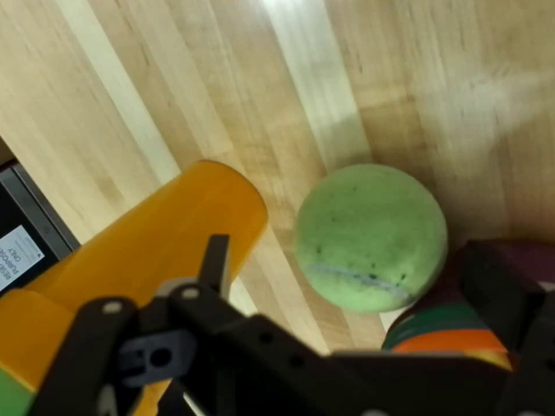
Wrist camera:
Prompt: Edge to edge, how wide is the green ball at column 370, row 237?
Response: The green ball at column 370, row 237 is roughly 6.0 cm across.

